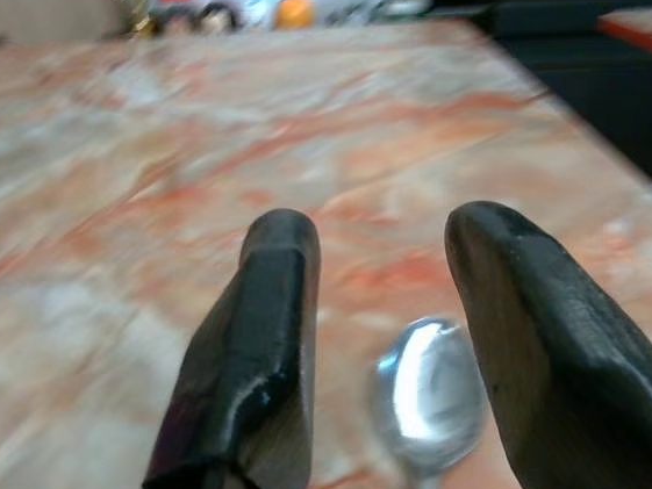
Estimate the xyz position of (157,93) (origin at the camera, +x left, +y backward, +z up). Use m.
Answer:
(0.200, -0.550, 0.179)

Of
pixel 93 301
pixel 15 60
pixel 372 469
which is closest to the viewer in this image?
pixel 372 469

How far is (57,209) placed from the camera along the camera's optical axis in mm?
335

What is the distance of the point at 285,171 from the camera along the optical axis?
359 mm

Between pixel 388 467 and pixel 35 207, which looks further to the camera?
pixel 35 207

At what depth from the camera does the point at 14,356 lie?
0.221 m

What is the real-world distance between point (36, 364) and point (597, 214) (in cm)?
32.0

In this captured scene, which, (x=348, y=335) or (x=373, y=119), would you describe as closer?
(x=348, y=335)

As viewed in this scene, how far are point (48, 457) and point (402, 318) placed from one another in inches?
6.14

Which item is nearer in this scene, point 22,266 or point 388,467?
point 388,467

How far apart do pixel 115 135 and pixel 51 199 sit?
12.2 cm

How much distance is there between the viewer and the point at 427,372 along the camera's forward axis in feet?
0.619

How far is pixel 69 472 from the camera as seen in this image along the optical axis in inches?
6.76

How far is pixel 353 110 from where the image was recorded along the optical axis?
458 mm

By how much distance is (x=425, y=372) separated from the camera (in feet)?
0.619

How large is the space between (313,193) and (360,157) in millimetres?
66

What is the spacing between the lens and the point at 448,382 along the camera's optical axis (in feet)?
0.604

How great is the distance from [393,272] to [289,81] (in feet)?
1.218

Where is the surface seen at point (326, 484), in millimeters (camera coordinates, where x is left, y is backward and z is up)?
(0, -161, -83)

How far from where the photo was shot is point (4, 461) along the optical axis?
6.97 inches

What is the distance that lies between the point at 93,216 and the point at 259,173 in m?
0.121

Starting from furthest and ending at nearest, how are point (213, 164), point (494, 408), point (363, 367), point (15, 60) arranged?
point (15, 60) > point (213, 164) > point (363, 367) > point (494, 408)

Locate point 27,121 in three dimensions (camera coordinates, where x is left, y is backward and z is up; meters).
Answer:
(0.323, -0.501, 0.133)
